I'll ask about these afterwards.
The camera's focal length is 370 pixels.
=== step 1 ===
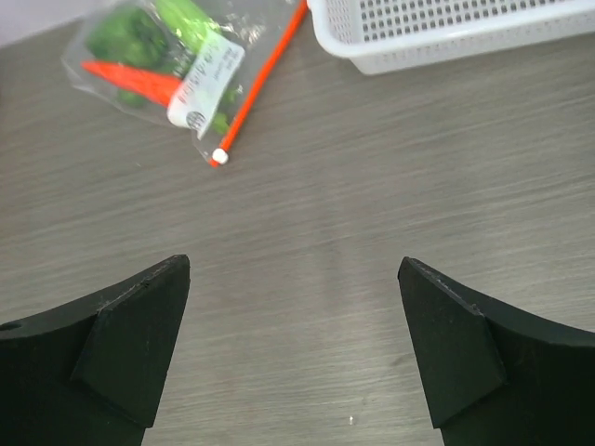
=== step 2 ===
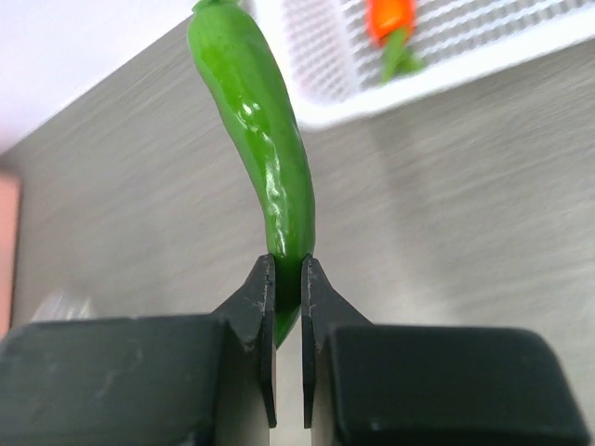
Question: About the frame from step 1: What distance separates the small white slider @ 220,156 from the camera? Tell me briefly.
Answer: That's 43.5 cm.

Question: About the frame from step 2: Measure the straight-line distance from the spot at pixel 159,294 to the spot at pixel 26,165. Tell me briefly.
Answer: Looks like 35.2 cm.

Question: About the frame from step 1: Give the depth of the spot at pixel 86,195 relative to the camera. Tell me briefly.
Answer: Roughly 49.8 cm.

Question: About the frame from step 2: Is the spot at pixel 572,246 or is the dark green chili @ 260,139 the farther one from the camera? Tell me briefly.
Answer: That would be the spot at pixel 572,246.

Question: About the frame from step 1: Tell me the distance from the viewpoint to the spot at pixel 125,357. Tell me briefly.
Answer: It's about 9.7 cm away.

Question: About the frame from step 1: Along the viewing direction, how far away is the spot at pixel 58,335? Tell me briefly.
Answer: About 7.0 cm.

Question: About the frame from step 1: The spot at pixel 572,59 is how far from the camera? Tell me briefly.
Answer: I'd estimate 38.3 cm.

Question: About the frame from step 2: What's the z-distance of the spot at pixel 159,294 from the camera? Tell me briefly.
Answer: Around 43.8 cm.

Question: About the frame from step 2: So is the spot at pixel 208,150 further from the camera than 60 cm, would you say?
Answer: No.

